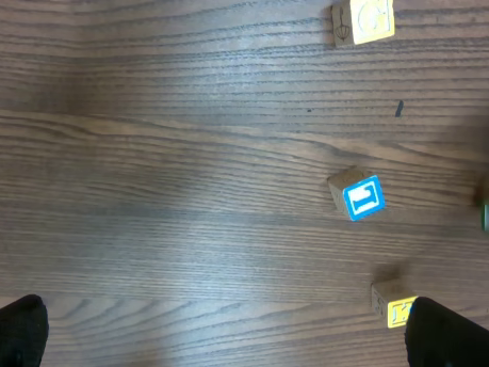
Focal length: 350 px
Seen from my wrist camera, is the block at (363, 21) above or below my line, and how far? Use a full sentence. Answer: The up/down move of the end effector in its own frame that lines it up with the block at (363, 21) is 74 mm up.
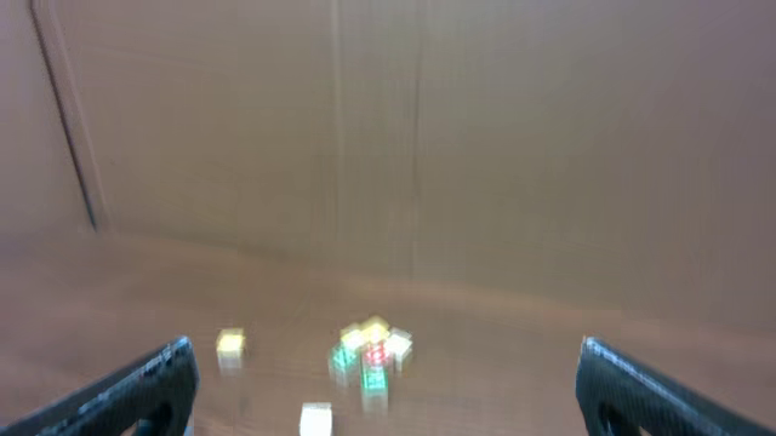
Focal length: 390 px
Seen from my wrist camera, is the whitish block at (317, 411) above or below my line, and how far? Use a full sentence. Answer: The up/down move of the end effector in its own frame that lines it up with the whitish block at (317, 411) is 297 mm down.
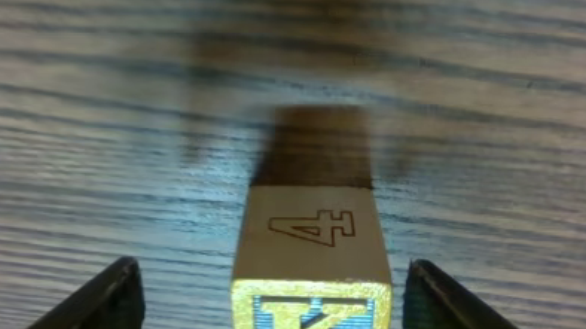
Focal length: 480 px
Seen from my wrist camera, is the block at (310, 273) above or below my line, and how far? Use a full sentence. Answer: The up/down move of the end effector in its own frame that lines it up with the block at (310, 273) is 8 mm up.
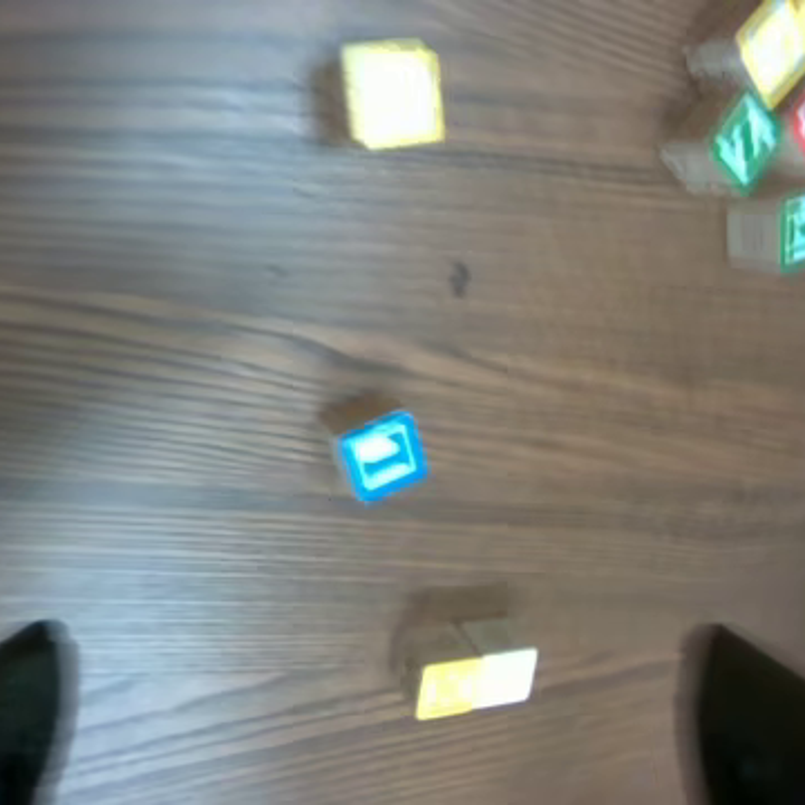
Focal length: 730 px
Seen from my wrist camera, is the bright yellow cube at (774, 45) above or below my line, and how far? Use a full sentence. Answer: The up/down move of the end effector in its own frame that lines it up with the bright yellow cube at (774, 45) is 75 mm up.
